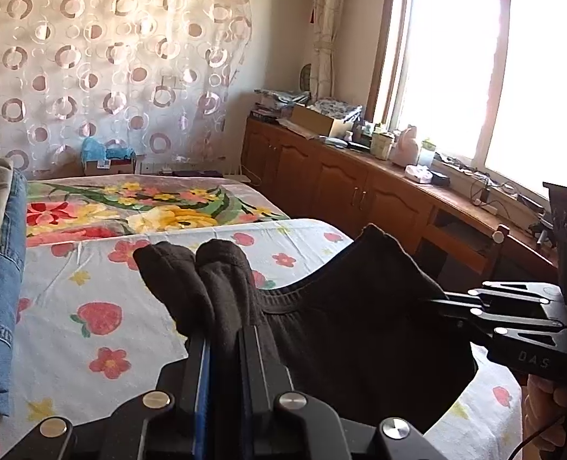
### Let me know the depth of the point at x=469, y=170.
1.63 metres

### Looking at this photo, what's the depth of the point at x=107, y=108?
1.77 metres

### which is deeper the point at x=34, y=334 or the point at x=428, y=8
the point at x=428, y=8

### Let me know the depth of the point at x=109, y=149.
1.85 metres

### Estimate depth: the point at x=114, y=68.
1.68 metres

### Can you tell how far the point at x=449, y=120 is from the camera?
1.78 metres

